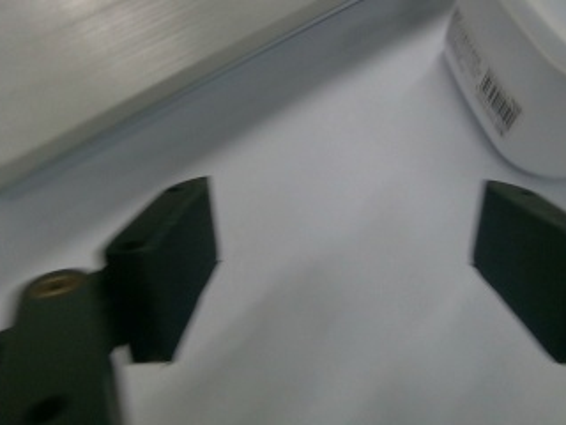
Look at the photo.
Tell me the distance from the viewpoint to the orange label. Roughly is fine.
This image doesn't seem to have an orange label in it.
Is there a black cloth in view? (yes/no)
no
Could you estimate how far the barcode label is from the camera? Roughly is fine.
Roughly 15 cm from the viewpoint.
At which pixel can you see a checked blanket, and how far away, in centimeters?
I can't answer that: there isn't a checked blanket in the photo.
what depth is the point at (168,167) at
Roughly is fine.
The point at (168,167) sits about 18 cm away.
